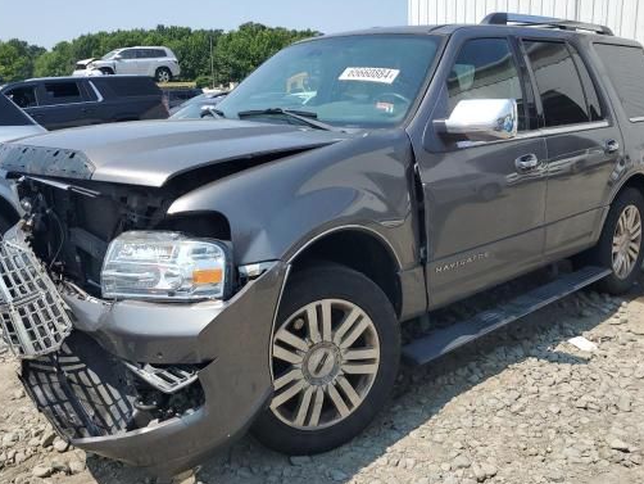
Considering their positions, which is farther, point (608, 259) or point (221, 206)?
point (608, 259)

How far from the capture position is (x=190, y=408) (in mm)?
2331

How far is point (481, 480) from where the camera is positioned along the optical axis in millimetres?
2709

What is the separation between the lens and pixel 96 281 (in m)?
2.66

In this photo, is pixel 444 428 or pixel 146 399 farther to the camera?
pixel 444 428

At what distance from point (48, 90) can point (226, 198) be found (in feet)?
36.5

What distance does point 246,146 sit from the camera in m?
2.59

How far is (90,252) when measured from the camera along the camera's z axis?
8.63 feet

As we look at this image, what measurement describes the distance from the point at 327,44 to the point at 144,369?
93.9 inches

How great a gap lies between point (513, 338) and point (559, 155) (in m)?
1.19

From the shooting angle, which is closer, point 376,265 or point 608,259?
point 376,265

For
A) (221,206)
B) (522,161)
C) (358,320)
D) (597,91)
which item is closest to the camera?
(221,206)

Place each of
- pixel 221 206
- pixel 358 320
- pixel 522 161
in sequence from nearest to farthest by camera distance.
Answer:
pixel 221 206 < pixel 358 320 < pixel 522 161

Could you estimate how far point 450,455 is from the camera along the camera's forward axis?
2882mm

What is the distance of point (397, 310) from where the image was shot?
3110 mm

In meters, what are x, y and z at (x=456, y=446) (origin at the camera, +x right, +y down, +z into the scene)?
(0.61, 0.93, 2.95)

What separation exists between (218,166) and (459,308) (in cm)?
263

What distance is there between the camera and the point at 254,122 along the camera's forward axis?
3.28 meters

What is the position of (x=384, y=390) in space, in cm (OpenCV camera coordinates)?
(28, 68, 295)

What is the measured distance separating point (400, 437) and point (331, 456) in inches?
14.6

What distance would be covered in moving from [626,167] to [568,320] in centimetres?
117

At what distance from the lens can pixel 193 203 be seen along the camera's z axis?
7.58 feet

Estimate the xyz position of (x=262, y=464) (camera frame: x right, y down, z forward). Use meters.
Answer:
(-0.26, 0.97, 2.80)
